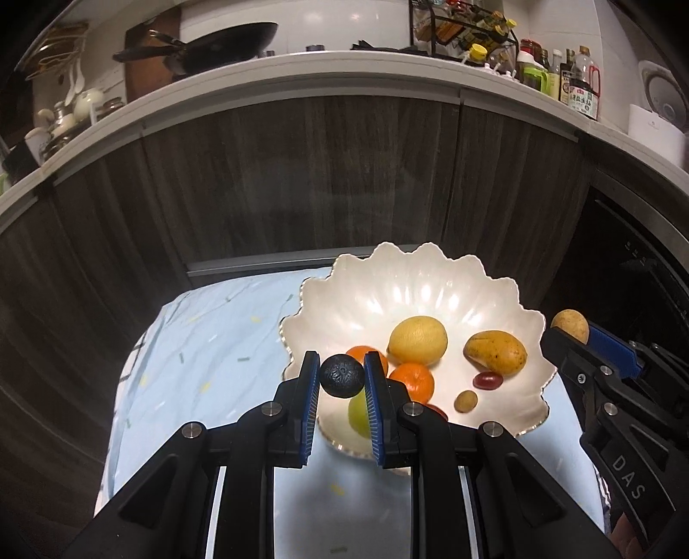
viewer distance to the point at [469, 238]: 21.5 in
the point at [347, 309] observed depth: 12.7 in
farther from lens, the point at [367, 157] or the point at [320, 458]: The point at [367, 157]
distance from camera to the point at [371, 234]: 20.9 in
the point at [336, 310] vs the point at [561, 367] farther: The point at [336, 310]
direct distance the point at [561, 367]–the point at [336, 310]: 9.8 in
